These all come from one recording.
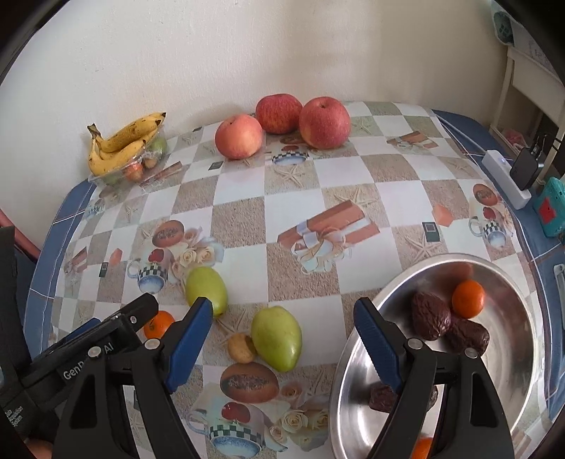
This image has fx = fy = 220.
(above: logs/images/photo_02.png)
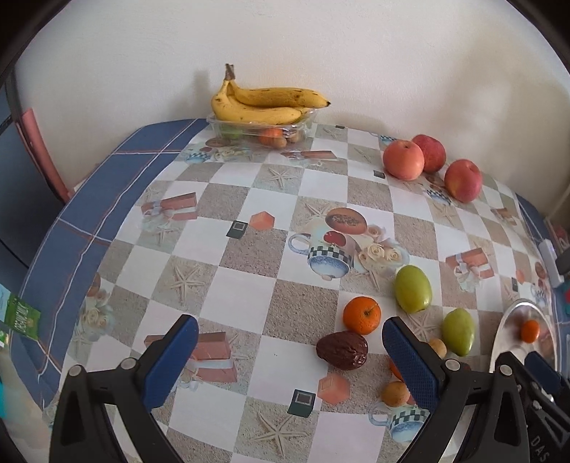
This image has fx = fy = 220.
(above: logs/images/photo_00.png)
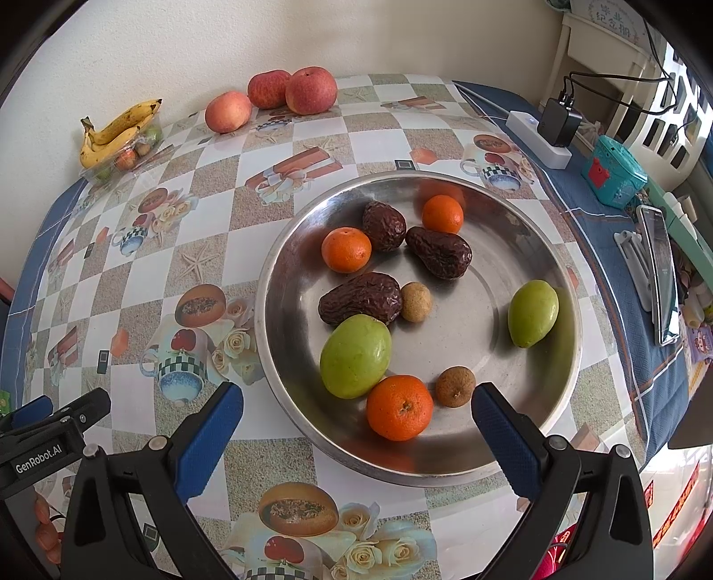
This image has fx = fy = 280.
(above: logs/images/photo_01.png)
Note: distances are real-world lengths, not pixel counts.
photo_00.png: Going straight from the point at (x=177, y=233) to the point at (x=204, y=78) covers 398 mm.
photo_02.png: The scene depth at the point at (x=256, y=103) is 375 mm.
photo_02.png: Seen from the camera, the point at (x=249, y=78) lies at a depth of 328 mm.
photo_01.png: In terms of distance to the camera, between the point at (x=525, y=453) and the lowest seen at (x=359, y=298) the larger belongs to the lowest seen at (x=359, y=298).
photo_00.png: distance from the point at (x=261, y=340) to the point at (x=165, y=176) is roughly 308 mm
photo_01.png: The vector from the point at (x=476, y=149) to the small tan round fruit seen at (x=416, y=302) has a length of 231 mm.
